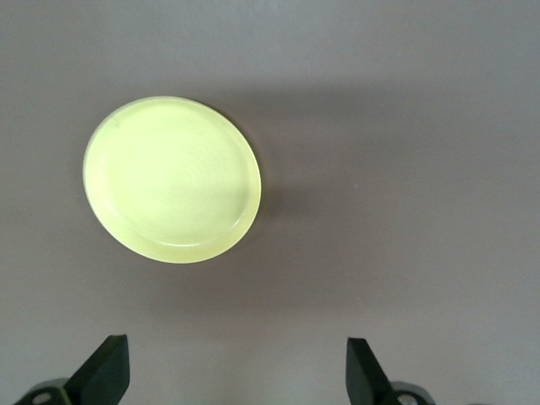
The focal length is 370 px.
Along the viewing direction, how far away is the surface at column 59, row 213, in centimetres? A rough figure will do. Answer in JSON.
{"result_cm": 42}

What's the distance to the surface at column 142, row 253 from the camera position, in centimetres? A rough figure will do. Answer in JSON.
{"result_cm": 42}

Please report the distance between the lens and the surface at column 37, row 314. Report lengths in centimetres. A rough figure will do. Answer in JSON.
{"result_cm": 47}

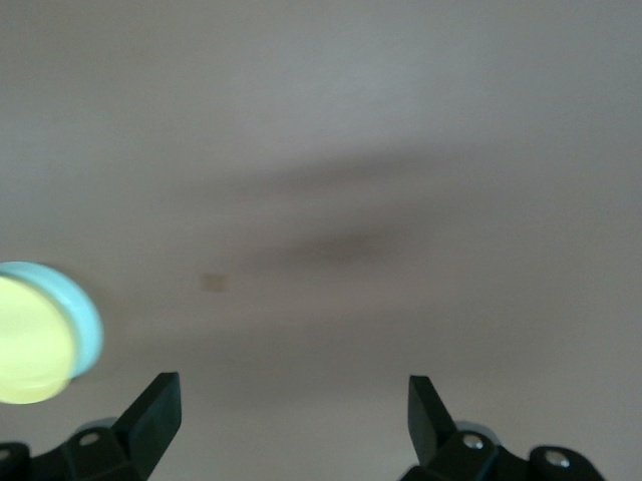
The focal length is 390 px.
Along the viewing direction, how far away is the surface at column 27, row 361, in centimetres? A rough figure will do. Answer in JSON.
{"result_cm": 49}

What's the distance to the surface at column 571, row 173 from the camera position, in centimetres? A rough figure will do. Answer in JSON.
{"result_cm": 43}

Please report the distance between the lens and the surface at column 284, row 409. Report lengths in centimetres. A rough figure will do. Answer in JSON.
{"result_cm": 54}

